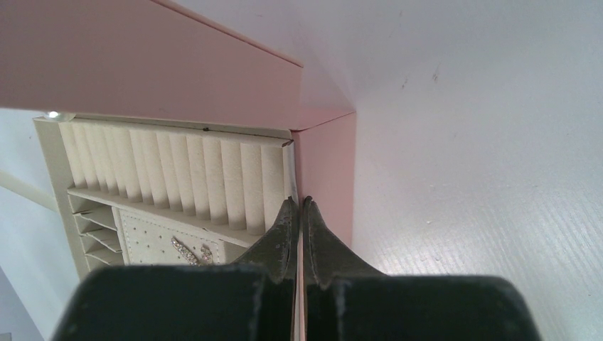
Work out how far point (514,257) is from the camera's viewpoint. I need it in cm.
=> 17.9cm
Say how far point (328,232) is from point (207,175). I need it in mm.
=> 103mm
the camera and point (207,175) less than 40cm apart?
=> Yes
